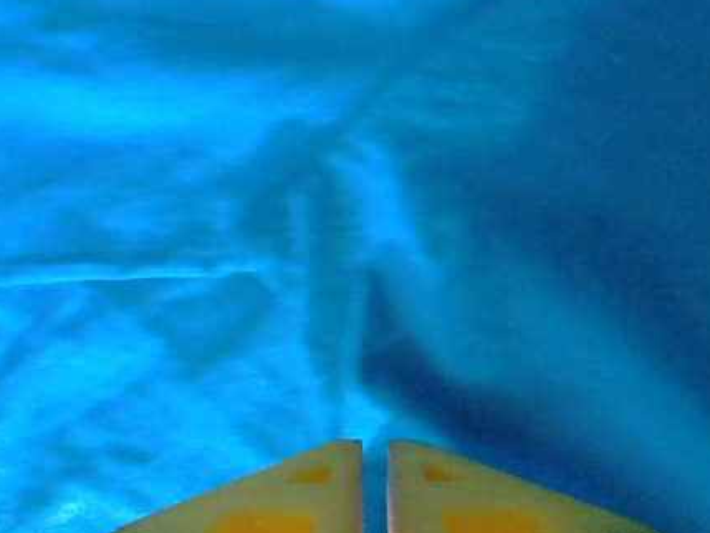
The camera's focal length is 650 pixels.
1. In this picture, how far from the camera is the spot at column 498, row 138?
Approximately 12.0 centimetres.
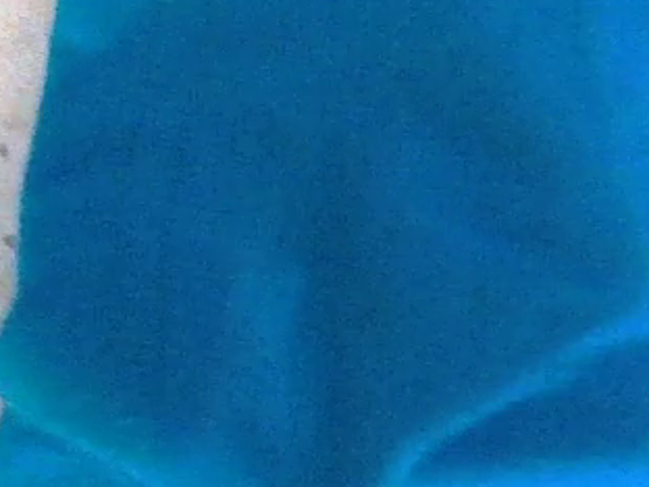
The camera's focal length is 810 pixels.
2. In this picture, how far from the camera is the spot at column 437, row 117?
Approximately 12.1 centimetres.
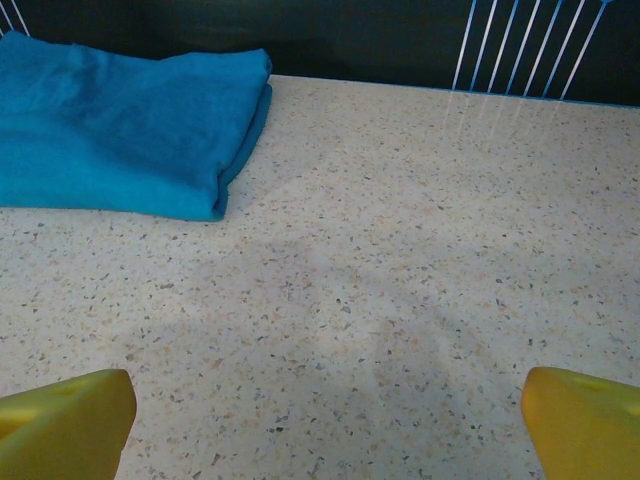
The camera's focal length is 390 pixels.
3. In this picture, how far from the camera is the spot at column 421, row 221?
Approximately 25.8 centimetres.
